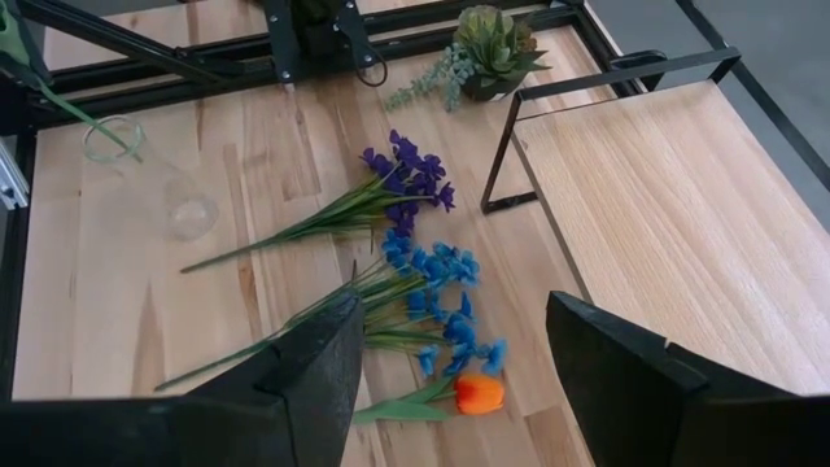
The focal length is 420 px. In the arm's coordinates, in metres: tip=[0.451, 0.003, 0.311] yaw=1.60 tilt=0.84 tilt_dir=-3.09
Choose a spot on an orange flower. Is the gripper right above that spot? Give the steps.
Orange flower: at (480, 392)
Going straight down, the gripper lands at: (445, 411)
Offset right in the picture ≈ 0.030 m
Offset up in the picture ≈ 0.013 m
Picture right, in the arm's axes = (cos(yaw), sin(yaw)) = (cos(1.60), sin(1.60)) = (-0.029, 1.000)
Picture up, in the arm's axes = (-sin(yaw), cos(yaw)) = (-1.000, -0.029)
Move = offset right * picture right + offset up * picture up = 0.030 * (-0.029, 1.000) + 0.013 * (-1.000, -0.029) = (-0.014, 0.030) m
Target = tip + move = (0.451, 0.003) + (-0.014, 0.030) = (0.437, 0.033) m
Distance to move = sqrt((-0.014)^2 + 0.030^2) = 0.033 m
Lined up (within 0.02 m)? 0.033 >= 0.02, so no
